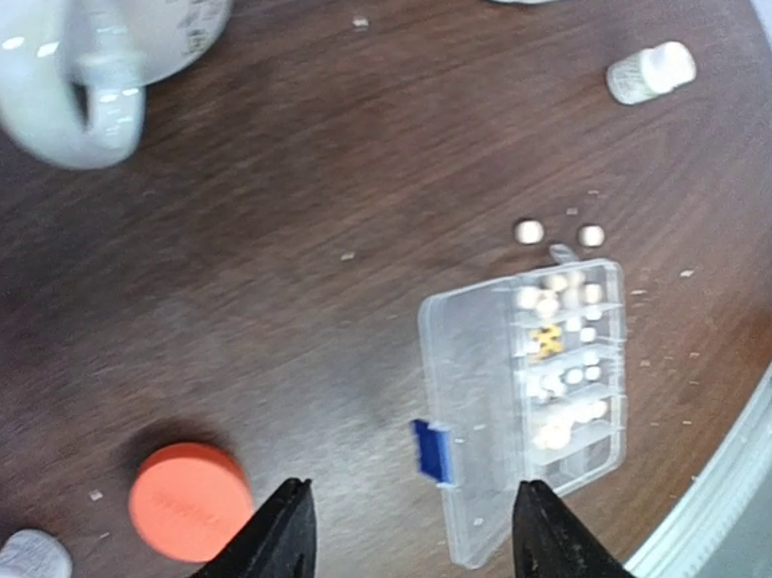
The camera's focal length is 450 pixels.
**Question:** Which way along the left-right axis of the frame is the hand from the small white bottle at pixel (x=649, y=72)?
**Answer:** Left.

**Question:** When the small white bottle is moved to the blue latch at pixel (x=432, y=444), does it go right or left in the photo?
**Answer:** Left.

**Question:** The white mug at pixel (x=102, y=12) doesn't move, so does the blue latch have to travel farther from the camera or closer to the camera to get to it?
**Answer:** Closer.

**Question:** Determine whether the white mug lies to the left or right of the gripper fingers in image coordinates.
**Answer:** Left.

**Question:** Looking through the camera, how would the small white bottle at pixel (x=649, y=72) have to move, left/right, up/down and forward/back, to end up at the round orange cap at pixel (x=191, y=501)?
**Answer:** 23.0 centimetres to the left, 21.0 centimetres down, 7.5 centimetres back.

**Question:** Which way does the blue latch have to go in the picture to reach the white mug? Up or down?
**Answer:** Up.

